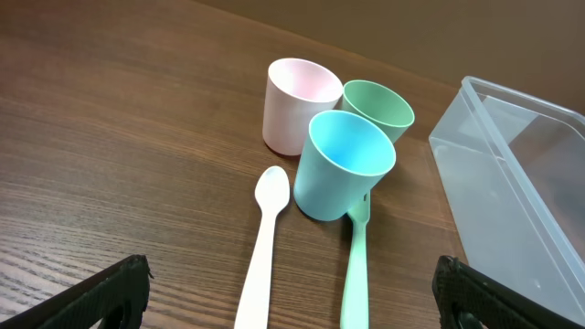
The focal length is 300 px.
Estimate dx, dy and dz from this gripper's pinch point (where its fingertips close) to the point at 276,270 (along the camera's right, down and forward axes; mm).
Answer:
(-12, 50, 141)

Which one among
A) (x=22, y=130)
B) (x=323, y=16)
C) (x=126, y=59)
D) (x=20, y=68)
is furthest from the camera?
(x=323, y=16)

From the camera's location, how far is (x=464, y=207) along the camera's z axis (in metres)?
0.321

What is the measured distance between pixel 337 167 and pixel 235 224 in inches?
4.05

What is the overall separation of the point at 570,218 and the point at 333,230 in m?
0.357

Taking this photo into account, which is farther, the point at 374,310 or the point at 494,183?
the point at 494,183

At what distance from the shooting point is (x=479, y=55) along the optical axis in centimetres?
56.1

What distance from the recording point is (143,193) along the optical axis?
250 millimetres

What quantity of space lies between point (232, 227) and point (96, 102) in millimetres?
200

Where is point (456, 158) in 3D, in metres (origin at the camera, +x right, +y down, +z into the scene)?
(0.197, -0.008, 0.355)

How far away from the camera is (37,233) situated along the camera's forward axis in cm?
20.6

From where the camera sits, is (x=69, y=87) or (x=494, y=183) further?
(x=69, y=87)

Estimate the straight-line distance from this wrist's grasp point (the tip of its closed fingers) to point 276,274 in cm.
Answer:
14.9

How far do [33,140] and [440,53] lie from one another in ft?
2.056

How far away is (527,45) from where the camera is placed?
0.539 metres

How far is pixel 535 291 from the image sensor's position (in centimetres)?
21.9

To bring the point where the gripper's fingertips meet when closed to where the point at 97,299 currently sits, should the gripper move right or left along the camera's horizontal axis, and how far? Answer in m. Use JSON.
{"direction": "left", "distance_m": 0.046}

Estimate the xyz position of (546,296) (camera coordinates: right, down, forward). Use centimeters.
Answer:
(18.1, 9.4, 21.0)

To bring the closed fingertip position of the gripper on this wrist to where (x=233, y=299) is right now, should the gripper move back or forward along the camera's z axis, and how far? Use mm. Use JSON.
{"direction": "forward", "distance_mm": 117}

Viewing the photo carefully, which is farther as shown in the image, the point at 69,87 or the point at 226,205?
the point at 69,87

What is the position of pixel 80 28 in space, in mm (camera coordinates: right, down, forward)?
(-279, -180, 386)

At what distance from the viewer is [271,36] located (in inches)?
20.82

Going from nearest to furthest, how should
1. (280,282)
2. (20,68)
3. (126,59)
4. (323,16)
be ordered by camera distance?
(280,282), (20,68), (126,59), (323,16)

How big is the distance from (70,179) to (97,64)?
0.176 m

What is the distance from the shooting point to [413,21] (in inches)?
20.96

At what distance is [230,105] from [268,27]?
262 mm

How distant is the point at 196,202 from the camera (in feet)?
0.847
